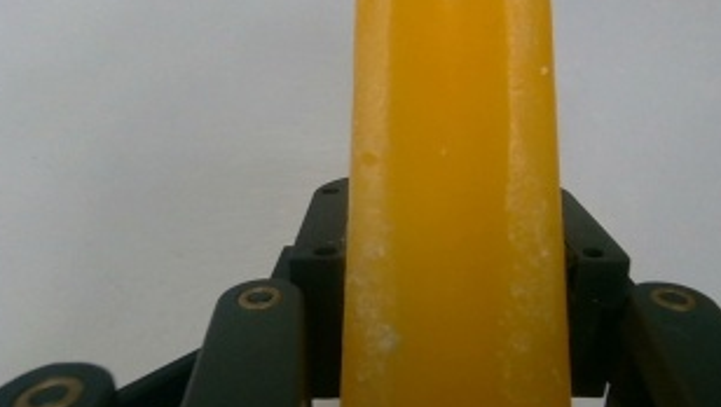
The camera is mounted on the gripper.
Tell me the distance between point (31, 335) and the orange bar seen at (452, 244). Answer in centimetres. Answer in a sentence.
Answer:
They're about 14.2 centimeters apart.
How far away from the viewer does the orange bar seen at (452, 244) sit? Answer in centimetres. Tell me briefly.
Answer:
About 7.2 centimeters from the camera.
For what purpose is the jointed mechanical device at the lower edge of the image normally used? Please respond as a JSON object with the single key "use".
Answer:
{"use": "gripping and holding objects"}
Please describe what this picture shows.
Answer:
The picture shows a long, smooth yellow-orange object with whitish speckles along its sides, positioned between the dark jointed fingers of a gripper against a pale grey background.
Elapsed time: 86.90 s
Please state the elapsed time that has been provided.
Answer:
86.90 s
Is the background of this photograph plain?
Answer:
Yes, it is plain.
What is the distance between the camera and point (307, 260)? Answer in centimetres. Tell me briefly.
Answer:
8.2 centimeters from the camera.
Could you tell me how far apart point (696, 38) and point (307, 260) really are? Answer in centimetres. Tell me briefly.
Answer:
About 19.7 centimeters.
